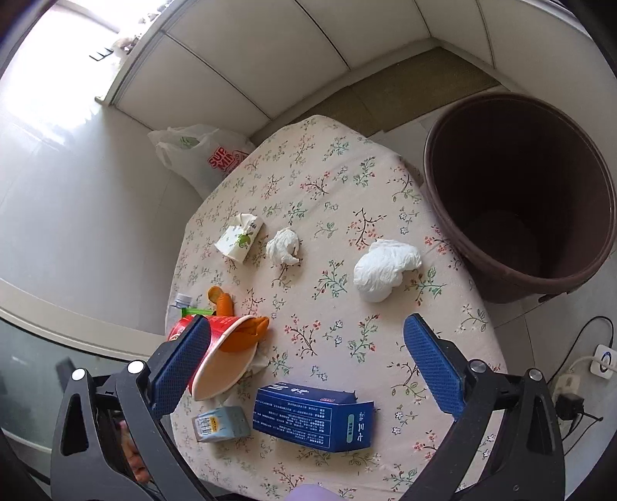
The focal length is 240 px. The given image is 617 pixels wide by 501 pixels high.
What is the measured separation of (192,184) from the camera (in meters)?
0.876

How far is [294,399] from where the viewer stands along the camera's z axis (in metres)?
0.213

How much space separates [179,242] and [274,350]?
676mm

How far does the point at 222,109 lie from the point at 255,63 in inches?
9.62

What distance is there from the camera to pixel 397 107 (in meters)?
0.650

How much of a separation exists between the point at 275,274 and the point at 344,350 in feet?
0.498

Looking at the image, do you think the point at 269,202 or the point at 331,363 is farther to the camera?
the point at 269,202

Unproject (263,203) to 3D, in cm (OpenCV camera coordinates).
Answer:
(-8.3, -8.7, 42.0)

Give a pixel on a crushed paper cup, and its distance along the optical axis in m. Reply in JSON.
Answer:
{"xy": [239, 239], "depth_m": 0.357}

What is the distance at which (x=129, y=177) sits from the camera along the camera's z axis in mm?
660

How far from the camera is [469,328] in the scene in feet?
0.583

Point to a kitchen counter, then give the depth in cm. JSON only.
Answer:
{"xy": [346, 185], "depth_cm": 32.3}

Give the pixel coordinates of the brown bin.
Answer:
(516,201)

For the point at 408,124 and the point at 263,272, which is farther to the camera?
the point at 408,124

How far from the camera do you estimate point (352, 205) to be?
1.006ft

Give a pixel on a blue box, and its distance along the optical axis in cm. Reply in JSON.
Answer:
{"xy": [312, 416], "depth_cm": 19.4}

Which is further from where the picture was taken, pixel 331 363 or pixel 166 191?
pixel 166 191

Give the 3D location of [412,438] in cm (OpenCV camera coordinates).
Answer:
(10.3, 18.6, 16.4)

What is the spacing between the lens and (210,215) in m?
0.537

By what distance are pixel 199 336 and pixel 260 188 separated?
1.266ft

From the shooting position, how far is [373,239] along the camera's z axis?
10.72 inches
